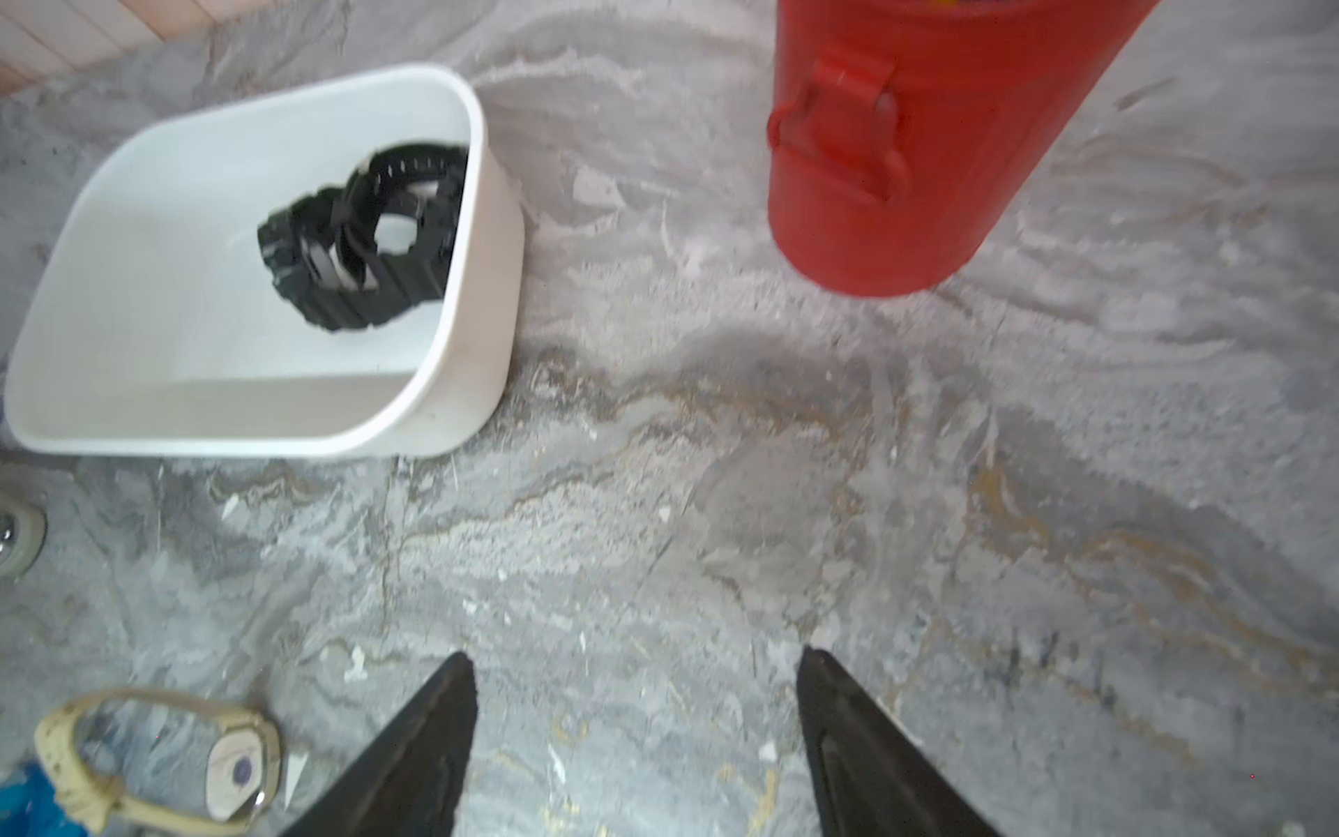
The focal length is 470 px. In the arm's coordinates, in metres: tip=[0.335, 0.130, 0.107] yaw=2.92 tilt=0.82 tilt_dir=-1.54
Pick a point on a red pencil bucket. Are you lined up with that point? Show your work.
Red pencil bucket: pixel (927, 97)
Where the gripper would land if lowered straight down: (707, 632)
Error right in the picture ≈ 0.070 m
Error up in the picture ≈ 0.120 m
Picture right, in the arm's axes = (cos(yaw), sin(yaw)) = (cos(2.92), sin(2.92)) = (-0.976, 0.220)
Picture up, in the arm's axes = (-sin(yaw), cos(yaw)) = (-0.220, -0.976)
Move = error right × picture right + error up × picture up = 0.070 × (-0.976, 0.220) + 0.120 × (-0.220, -0.976) = (-0.095, -0.102) m
New position = tip + move = (0.335, 0.130) + (-0.095, -0.102) = (0.240, 0.028) m
Distance to move = √((-0.095)² + (-0.102)²) = 0.139 m
Lined up (within 0.02 m)? 0.139 ≥ 0.02, so no
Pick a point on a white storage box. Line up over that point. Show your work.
White storage box: pixel (164, 356)
Where the gripper would land if lowered straight down: (707, 632)
Error right in the picture ≈ -0.304 m
Error up in the picture ≈ 0.129 m
Picture right, in the arm's axes = (cos(yaw), sin(yaw)) = (cos(2.92), sin(2.92)) = (-0.976, 0.220)
Picture up, in the arm's axes = (-sin(yaw), cos(yaw)) = (-0.220, -0.976)
Move = error right × picture right + error up × picture up = -0.304 × (-0.976, 0.220) + 0.129 × (-0.220, -0.976) = (0.268, -0.193) m
New position = tip + move = (0.335, 0.130) + (0.268, -0.193) = (0.603, -0.063) m
Distance to move = √(0.268² + (-0.193)²) = 0.330 m
Already lined up (within 0.02 m)? 0.330 ≥ 0.02, so no
